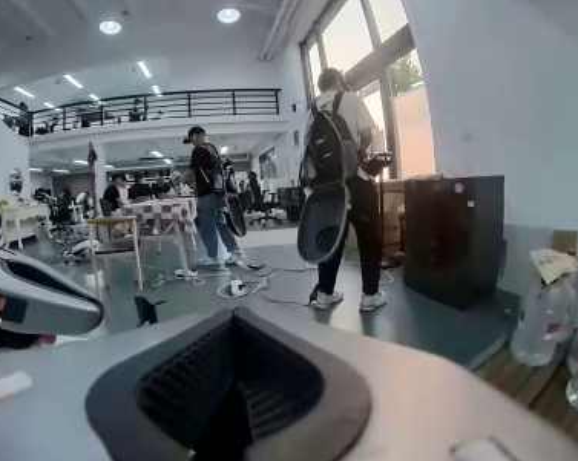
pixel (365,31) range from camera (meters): 3.11
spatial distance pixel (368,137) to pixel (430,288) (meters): 1.20
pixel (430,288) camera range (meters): 1.70
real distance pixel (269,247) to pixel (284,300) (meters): 1.51
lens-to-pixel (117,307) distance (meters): 1.49
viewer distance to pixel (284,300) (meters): 1.79
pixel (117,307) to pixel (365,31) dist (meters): 5.08
